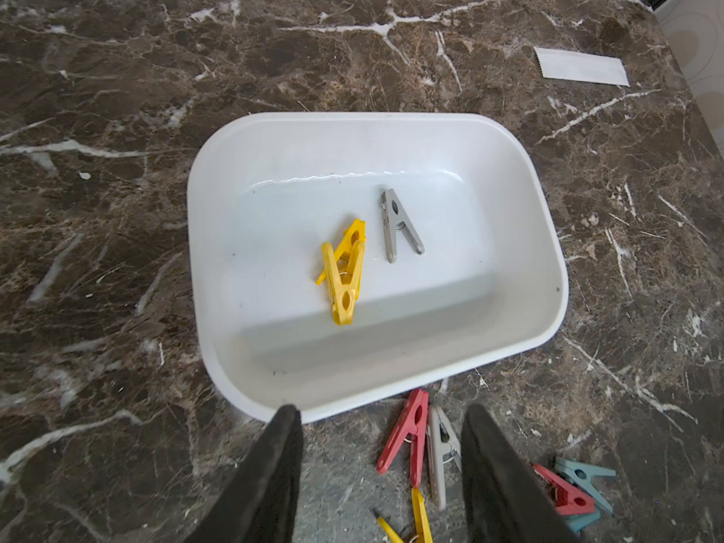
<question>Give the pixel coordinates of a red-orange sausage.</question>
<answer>I don't see a red-orange sausage.</answer>
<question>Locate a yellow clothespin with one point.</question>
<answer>(344,272)</answer>
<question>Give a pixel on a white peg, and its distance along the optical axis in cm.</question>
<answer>(437,461), 24.3 cm</answer>
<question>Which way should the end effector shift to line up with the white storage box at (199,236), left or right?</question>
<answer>Left</answer>
